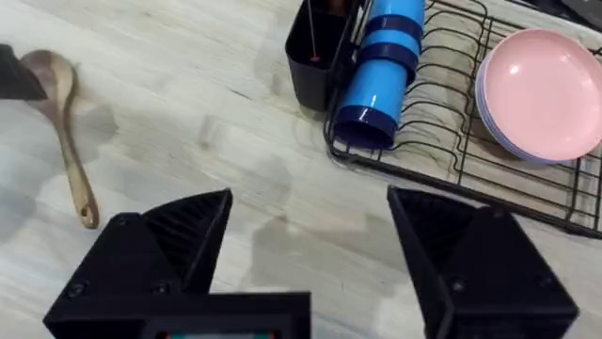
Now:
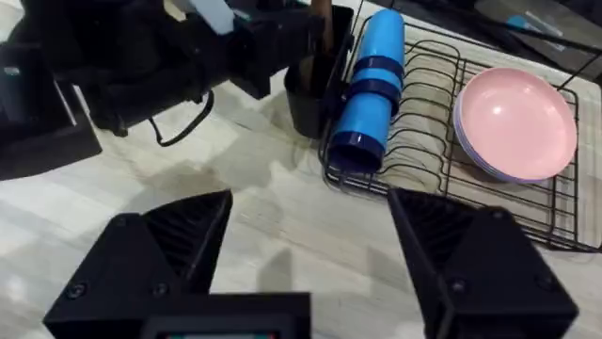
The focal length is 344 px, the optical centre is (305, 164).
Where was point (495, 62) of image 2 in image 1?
[525, 21]
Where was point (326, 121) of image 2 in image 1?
[333, 91]
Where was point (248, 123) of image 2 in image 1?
[245, 91]
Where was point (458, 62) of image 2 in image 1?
[484, 21]
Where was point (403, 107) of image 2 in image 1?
[420, 75]
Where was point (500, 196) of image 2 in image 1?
[519, 175]
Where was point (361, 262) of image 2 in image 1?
[366, 245]
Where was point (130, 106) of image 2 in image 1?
moved
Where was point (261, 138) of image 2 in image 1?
[259, 108]
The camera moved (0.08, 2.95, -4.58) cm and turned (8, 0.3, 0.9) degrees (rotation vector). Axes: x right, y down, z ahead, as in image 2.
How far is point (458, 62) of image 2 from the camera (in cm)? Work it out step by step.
Match in image 1: (484, 21)
Lens distortion: small
Without the rotation = (484, 21) rotated by (-8, -0.3, -0.9) degrees = (472, 72)
Parallax in x = 472 - 458 = 14 px
Pixels from centre = 472 - 305 = 167 px
Depth = (focal length · move right - pixels from centre · move ahead) / parallax = (344 · 0.08 - 167 · (-4.58)) / 14 = (27.52 - (-764.86)) / 14 = 792.38 / 14 = 56.6 cm
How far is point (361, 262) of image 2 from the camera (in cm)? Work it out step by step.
Match in image 1: (366, 245)
Lens distortion: small
Without the rotation = (366, 245) rotated by (-8, -0.3, -0.9) degrees = (368, 297)
Parallax in y = 297 - 262 = 35 px
Pixels from centre = 297 - 164 = 133 px
Depth = (focal length · move down - pixels from centre · move ahead) / parallax = (344 · 2.95 - 133 · (-4.58)) / 35 = (1014.8 - (-609.14)) / 35 = 1623.94 / 35 = 46.4 cm
